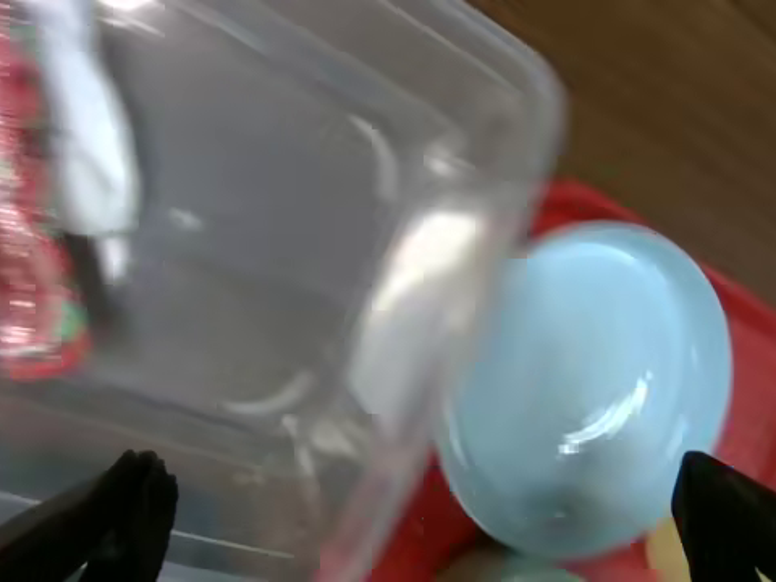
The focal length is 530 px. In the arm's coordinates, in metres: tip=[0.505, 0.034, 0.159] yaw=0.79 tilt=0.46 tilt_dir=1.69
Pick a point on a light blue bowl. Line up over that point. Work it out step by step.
Light blue bowl: at (590, 398)
Spot straight below the gripper: (318, 328)
Offset right in the image ≈ 0.155 m
Offset up in the image ≈ -0.047 m
Image right, in the arm's axes = (cos(yaw), sin(yaw)) = (cos(0.79), sin(0.79)) = (0.704, 0.710)
Image up, in the arm's axes = (-sin(yaw), cos(yaw)) = (-0.710, 0.704)
Move = offset right * image right + offset up * image up = 0.155 * (0.704, 0.710) + (-0.047) * (-0.710, 0.704) = (0.142, 0.077) m
Target = tip + move = (0.505, 0.034) + (0.142, 0.077) = (0.647, 0.111) m
Length of the move = sqrt(0.142^2 + 0.077^2) = 0.162 m
Lined up to begin with (within 0.02 m)? 0.162 >= 0.02, so no
